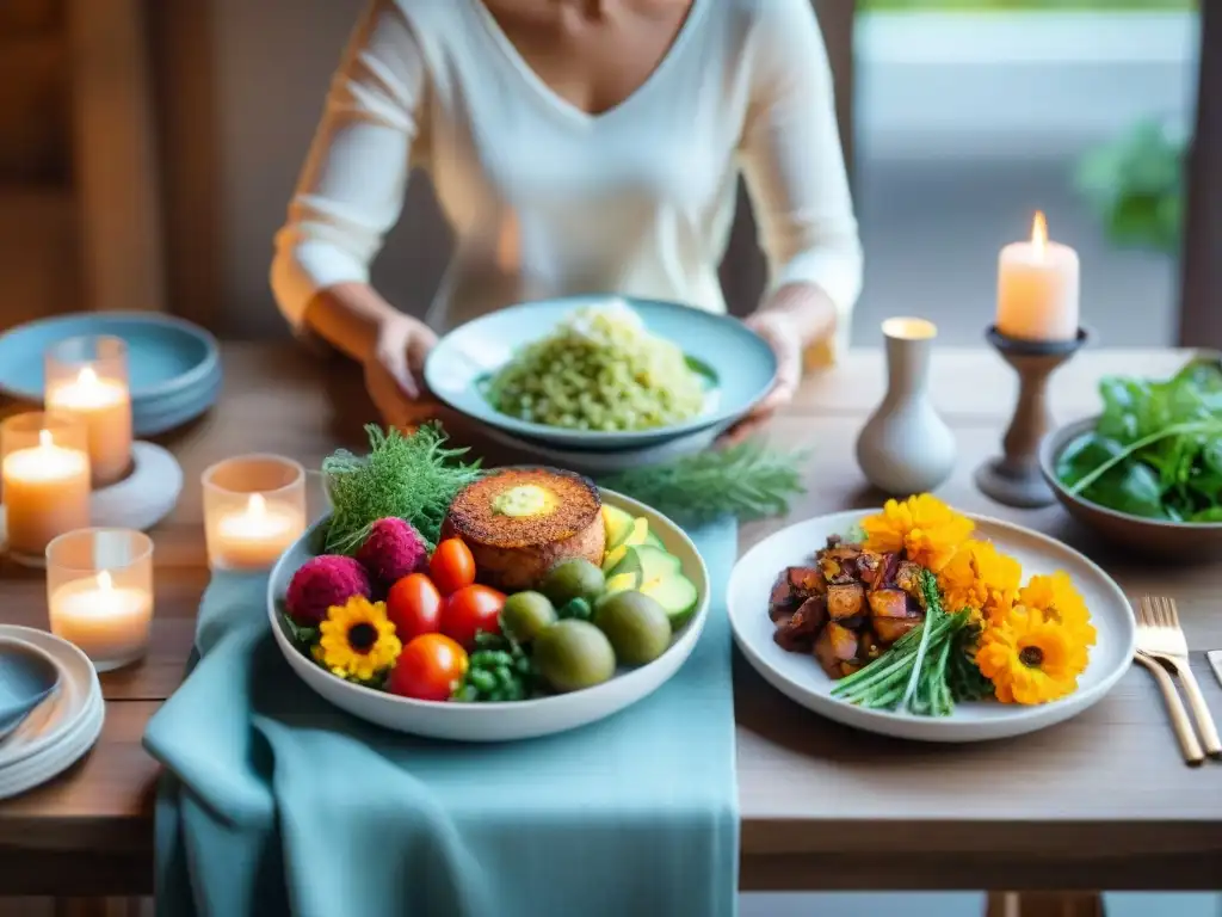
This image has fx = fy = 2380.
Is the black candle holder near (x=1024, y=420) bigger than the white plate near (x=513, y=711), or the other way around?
the white plate
